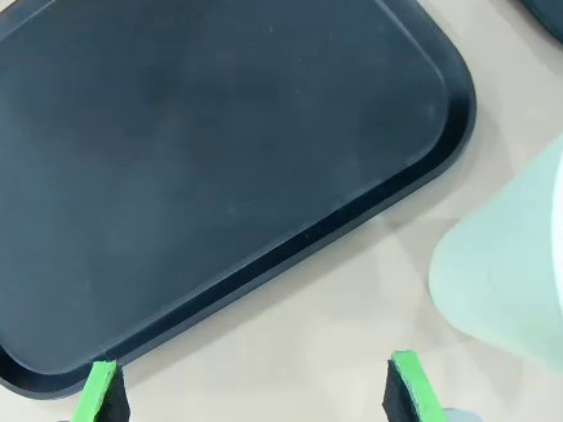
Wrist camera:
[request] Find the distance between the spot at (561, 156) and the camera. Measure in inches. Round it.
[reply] It's about 4 in away.
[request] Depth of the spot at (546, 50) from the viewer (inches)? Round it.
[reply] Roughly 11 in.
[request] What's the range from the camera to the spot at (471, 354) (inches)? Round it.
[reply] 9 in.
